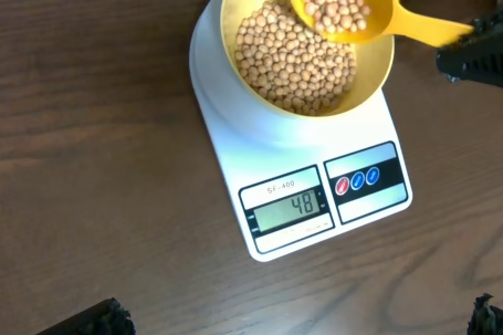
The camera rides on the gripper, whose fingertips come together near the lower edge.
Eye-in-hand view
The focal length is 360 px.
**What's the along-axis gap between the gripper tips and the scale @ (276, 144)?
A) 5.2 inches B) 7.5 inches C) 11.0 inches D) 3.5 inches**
B

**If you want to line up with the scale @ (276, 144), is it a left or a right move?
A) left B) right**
A

